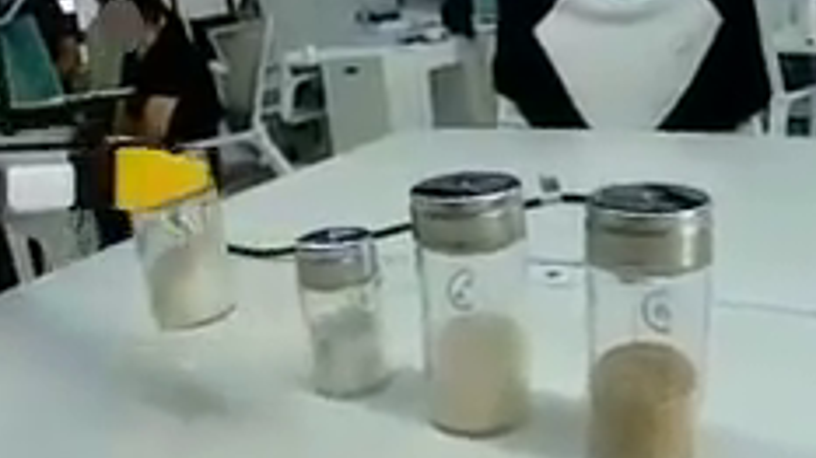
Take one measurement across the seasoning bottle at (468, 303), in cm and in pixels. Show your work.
Real size ≈ 4.7 cm
Edges: (424, 307), (522, 300)
Size in the image = √((522 - 424)² + (307 - 300)²) = 98 px
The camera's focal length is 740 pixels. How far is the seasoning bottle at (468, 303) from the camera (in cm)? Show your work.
Depth = focal length · real size / size in the image = 740 · 4.7 / 98 = 35.5 cm
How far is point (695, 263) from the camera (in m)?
0.26
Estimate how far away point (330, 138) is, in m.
3.79
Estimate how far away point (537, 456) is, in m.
0.33
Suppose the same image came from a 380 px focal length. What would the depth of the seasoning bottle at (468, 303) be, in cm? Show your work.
Depth = focal length · real size / size in the image = 380 · 4.7 / 98 = 18.2 cm
